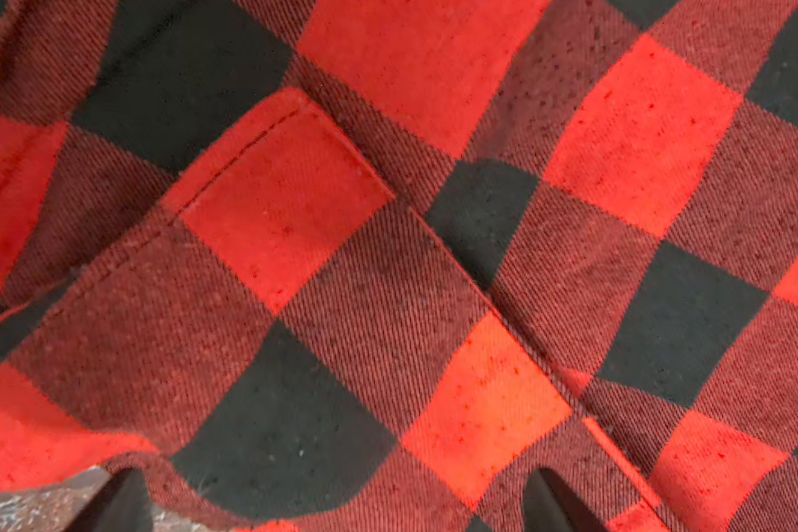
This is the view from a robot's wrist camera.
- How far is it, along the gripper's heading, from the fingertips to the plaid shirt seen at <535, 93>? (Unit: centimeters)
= 6.1
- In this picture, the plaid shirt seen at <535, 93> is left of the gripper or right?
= right
